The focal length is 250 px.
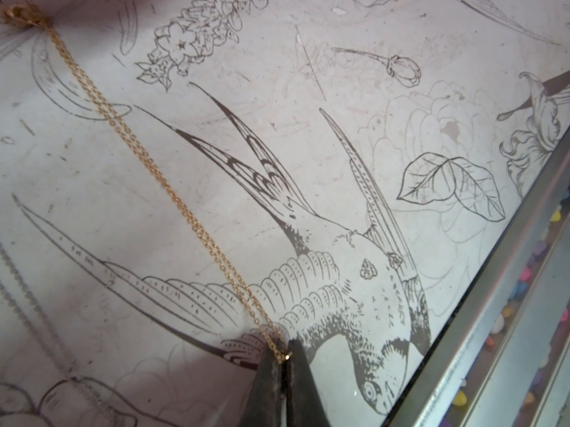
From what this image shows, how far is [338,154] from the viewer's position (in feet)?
0.410

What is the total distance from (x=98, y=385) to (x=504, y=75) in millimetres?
263

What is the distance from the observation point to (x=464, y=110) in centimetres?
15.0

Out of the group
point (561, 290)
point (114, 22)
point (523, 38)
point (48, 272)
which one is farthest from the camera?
point (523, 38)

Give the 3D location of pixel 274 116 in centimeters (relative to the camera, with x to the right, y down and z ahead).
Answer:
(-0.5, -4.4, 12.2)

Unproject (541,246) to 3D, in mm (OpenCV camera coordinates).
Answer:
(145, 17, 141)

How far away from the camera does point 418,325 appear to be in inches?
4.57

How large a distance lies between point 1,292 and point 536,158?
0.879ft

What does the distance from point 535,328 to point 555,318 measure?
16mm

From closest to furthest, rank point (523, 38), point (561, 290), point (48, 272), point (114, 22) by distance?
point (48, 272)
point (114, 22)
point (561, 290)
point (523, 38)

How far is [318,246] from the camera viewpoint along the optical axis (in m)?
0.113

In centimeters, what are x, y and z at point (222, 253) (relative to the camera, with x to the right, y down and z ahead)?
(-2.6, 1.5, 10.4)

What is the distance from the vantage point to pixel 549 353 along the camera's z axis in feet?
0.419

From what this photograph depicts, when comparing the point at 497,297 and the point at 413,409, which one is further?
the point at 497,297

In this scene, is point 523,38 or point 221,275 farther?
point 523,38

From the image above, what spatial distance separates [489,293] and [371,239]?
0.224ft

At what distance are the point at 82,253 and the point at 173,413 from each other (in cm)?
6.4

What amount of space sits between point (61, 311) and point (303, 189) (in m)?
0.101

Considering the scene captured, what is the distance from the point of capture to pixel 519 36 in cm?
17.6

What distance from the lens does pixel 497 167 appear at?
14.6cm

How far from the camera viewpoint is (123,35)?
11.3 centimetres

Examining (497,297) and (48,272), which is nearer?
(48,272)

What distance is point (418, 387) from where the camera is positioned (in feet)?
0.363
